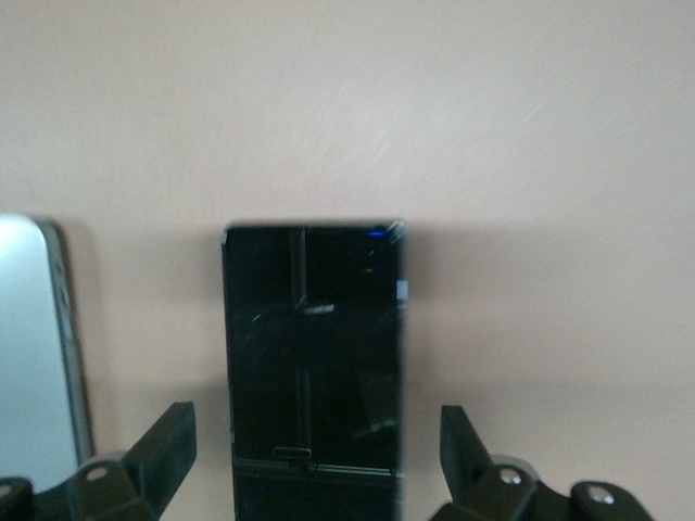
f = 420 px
### What depth does the camera see pixel (135, 177) at?
approximately 172 mm

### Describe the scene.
A glossy black, phone-like slab lies on a plain, pale surface, between two black gripper fingers at the bottom of the view. At the left edge is part of a silvery object with a rounded corner. The picture is a little blurry, and soft shadows fall on the surface.

### In this picture, how far from the camera is pixel (571, 242)?
approximately 162 mm

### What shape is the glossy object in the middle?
A tall rectangle

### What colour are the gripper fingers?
Black

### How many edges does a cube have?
A cube has twelve edges.

### What is the distance between the camera and the black phone at (312, 326)?
approximately 162 mm

